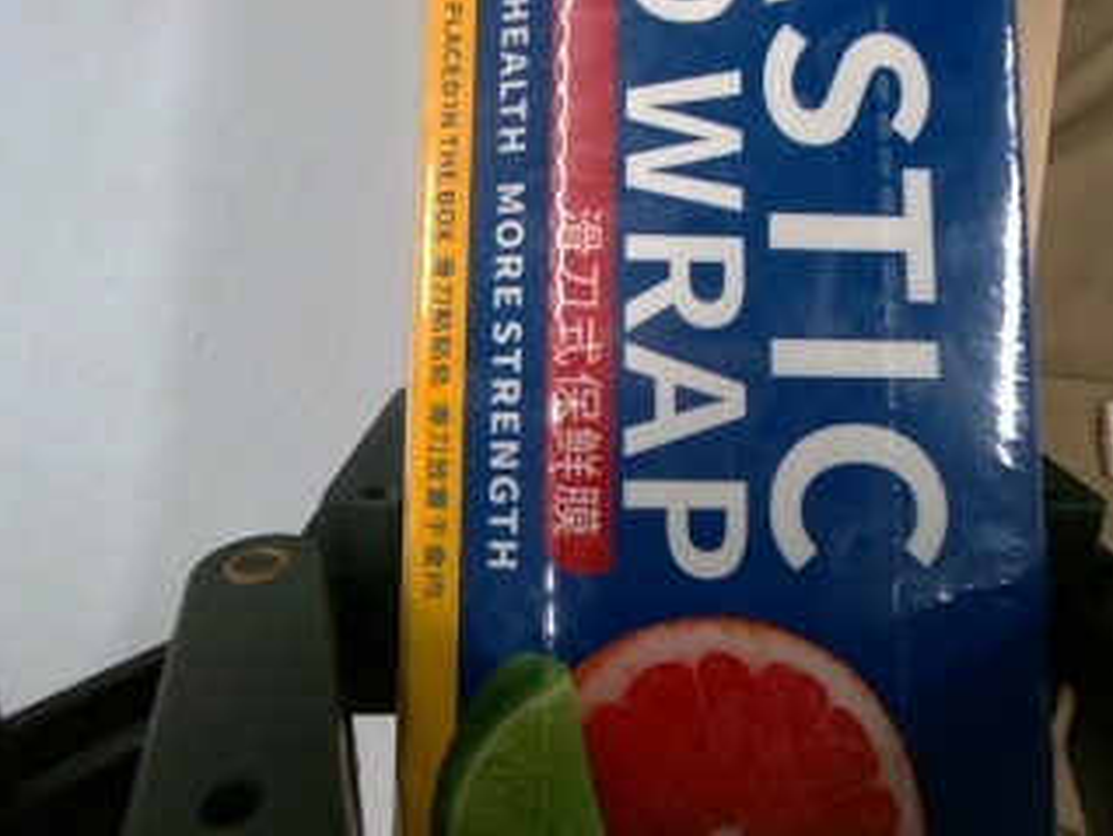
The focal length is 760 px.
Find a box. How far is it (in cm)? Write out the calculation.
Position in the image: (729, 431)
Edge pixels: (411, 416), (1030, 416)
Size in the image = 1030 - 411 = 619 px
Actual size ≈ 5.6 cm
Distance from the camera = focal length × actual size / size in the image = 760 × 5.6 / 619 = 6.9 cm
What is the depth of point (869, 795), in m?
0.064
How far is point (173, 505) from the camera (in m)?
0.155
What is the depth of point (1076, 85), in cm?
20.1
